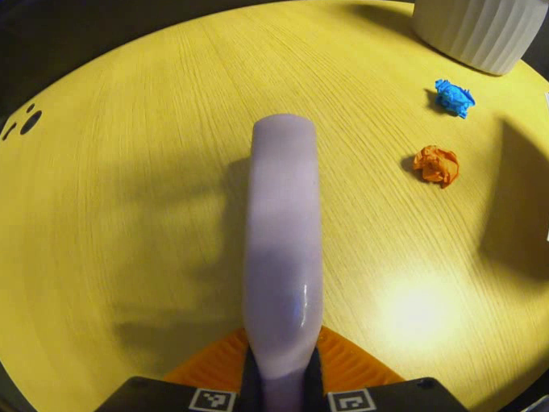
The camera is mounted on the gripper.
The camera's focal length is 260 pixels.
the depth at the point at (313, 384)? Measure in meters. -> 0.079 metres
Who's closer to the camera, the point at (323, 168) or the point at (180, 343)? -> the point at (180, 343)
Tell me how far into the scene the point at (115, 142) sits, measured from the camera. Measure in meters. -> 0.185 metres
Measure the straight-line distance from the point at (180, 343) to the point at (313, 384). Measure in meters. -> 0.085 metres
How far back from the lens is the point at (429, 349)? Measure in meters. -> 0.115 metres
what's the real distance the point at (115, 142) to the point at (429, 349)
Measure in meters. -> 0.292 metres
